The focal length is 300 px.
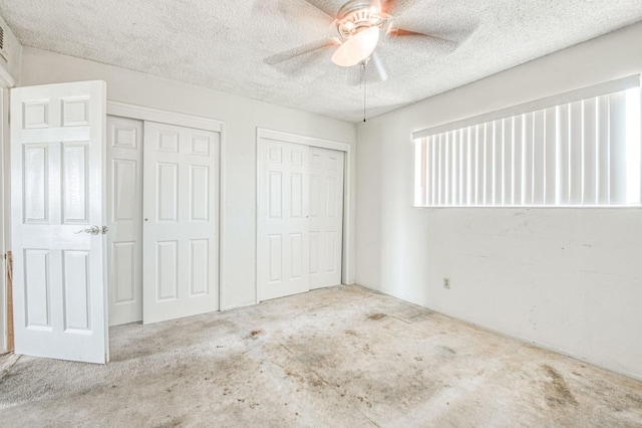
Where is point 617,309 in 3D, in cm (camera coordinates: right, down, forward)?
(213, 69, 214)

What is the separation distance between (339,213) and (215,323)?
2.27 metres

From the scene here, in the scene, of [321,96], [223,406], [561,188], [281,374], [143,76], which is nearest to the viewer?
[223,406]

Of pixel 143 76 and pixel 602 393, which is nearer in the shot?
pixel 602 393

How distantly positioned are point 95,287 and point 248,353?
1228 mm

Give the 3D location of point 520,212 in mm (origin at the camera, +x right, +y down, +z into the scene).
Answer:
(1786, -13, 2664)

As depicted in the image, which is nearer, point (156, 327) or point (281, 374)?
point (281, 374)

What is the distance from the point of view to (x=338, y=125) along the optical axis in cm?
429

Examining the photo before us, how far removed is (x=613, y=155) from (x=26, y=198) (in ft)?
14.3

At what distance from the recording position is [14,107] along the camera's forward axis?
88.2 inches

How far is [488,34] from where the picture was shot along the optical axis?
2158mm

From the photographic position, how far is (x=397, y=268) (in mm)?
3846

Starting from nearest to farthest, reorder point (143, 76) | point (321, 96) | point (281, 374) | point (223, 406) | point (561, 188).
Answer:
point (223, 406) < point (281, 374) < point (561, 188) < point (143, 76) < point (321, 96)

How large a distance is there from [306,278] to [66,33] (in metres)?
3.36

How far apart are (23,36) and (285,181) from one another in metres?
2.58

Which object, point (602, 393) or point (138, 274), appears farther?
point (138, 274)

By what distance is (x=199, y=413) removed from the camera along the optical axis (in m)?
1.67

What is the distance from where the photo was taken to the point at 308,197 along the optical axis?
13.5 feet

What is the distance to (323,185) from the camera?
427 cm

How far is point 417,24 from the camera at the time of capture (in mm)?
2025

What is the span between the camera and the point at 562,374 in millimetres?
2098

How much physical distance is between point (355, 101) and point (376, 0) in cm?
186

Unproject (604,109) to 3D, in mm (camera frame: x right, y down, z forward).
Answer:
(2098, -776, 2199)
